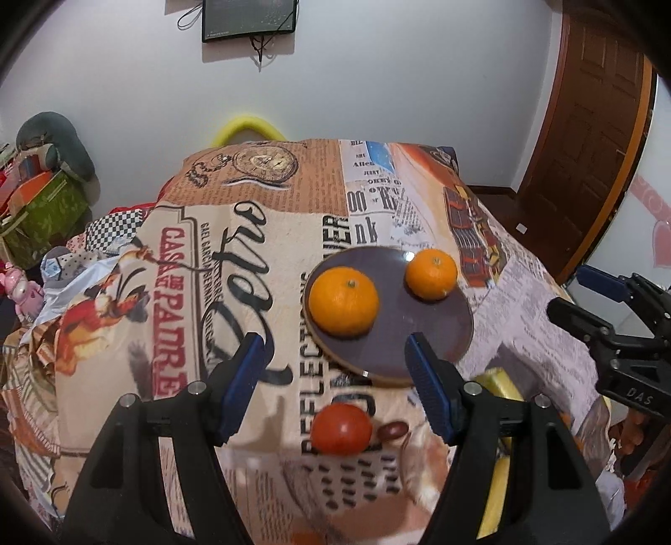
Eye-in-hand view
Q1. If I flick the newspaper-print cloth seen at <220, 262> sideways toward whichever left-or-right border of the image is closest, does it go left or right?
A1. Left.

Q2. Sharing only one half of the picture, right or left, which half would mostly leave out the newspaper-print cloth seen at <220, 262>?
A2. Right.

Q3. Suppose the photo is turned upside down. Does the bigger-looking orange seen at <343, 303> end up nearer the top than the red tomato seen at <341, 430>?
A3. No.

